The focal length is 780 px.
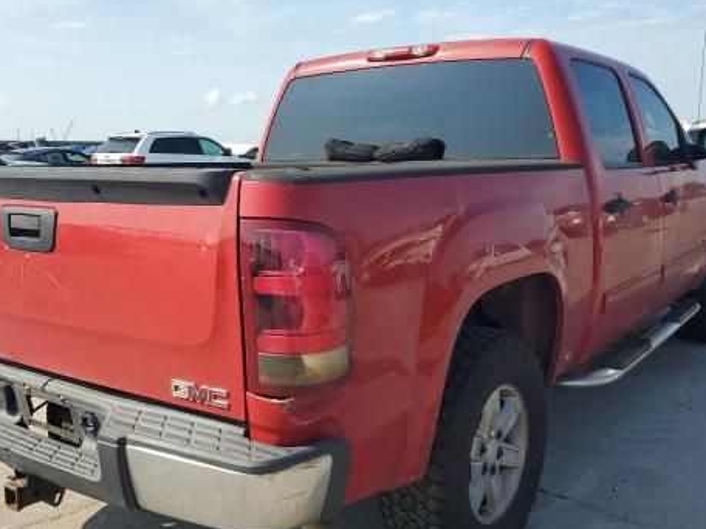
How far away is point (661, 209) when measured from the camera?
4259 mm

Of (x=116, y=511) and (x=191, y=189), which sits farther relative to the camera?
(x=116, y=511)

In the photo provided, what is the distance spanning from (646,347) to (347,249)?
2552 millimetres

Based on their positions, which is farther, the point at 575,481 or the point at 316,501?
the point at 575,481

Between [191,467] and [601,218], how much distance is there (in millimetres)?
2211

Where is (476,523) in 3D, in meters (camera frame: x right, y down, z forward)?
(0.43, 0.90, 2.69)

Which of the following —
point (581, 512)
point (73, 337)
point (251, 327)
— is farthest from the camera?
point (581, 512)

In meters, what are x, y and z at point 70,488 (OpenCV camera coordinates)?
(-0.86, 0.68, 2.34)

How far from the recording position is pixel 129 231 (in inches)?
87.3

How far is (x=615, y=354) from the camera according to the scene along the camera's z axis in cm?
400

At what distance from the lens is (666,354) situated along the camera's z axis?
5.74m

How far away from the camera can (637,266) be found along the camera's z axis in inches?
157

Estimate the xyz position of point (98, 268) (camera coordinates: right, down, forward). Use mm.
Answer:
(-756, 12, 2306)

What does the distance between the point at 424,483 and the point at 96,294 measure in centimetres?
120

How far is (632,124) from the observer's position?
4.20m

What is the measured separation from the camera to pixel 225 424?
212 centimetres

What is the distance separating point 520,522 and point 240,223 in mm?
1739

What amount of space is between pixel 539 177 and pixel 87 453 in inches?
74.5

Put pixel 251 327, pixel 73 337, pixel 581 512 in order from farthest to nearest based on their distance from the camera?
pixel 581 512 → pixel 73 337 → pixel 251 327

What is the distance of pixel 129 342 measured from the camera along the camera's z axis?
2.28 metres

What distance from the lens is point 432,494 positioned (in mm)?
2515

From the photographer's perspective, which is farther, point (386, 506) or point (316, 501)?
point (386, 506)

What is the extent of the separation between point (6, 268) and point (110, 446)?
81cm
